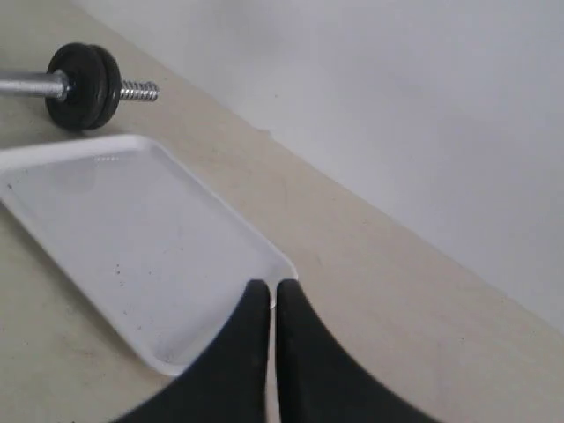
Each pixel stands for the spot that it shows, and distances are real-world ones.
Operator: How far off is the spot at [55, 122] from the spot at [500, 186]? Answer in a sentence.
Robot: The distance of the spot at [500, 186] from the spot at [55, 122] is about 55.7 cm.
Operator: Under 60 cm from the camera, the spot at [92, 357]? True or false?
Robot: True.
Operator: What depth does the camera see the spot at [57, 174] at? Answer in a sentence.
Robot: The camera is separated from the spot at [57, 174] by 40.1 cm.
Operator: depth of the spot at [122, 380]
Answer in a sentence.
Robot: The scene depth at the spot at [122, 380] is 28.0 cm.
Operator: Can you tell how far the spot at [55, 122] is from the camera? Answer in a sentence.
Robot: The scene depth at the spot at [55, 122] is 46.2 cm.
